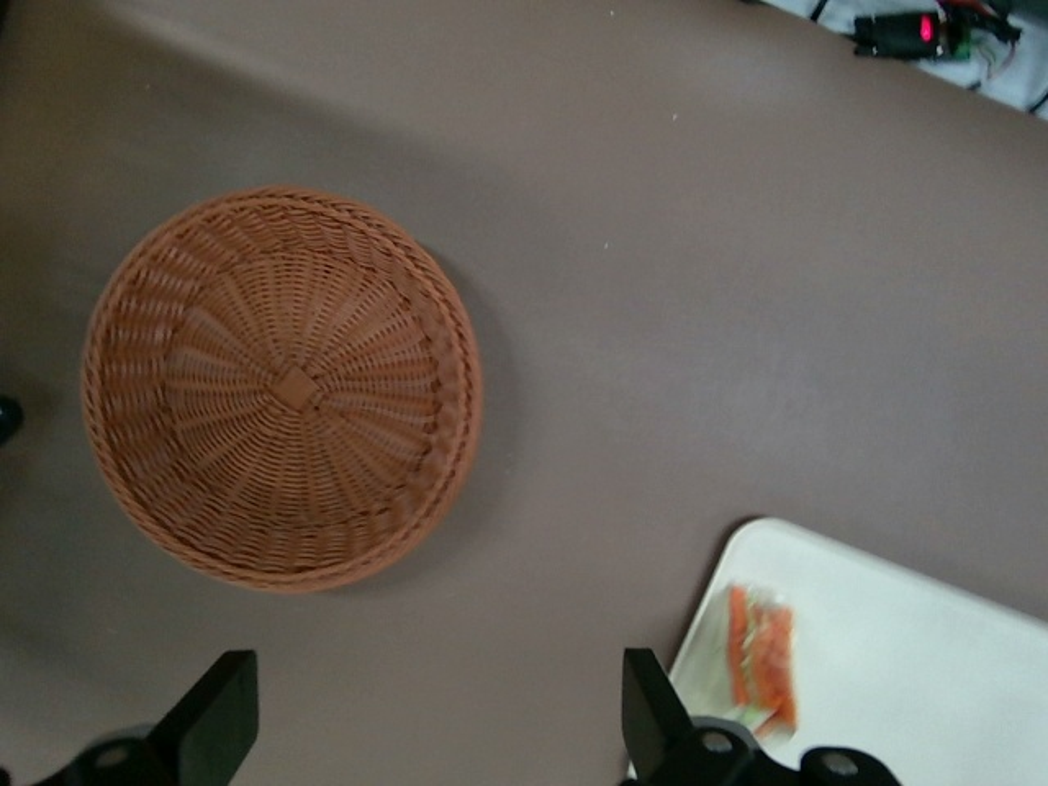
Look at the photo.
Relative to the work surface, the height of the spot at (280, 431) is 1.7 cm.
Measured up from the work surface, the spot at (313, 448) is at 1.6 cm.
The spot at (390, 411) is 1.8 cm above the work surface.
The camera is 50.6 cm above the work surface.
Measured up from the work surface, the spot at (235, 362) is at 1.8 cm.
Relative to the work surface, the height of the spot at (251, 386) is 1.8 cm.
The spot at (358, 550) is 4.1 cm above the work surface.
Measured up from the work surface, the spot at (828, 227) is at 0.0 cm.
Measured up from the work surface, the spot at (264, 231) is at 3.4 cm.
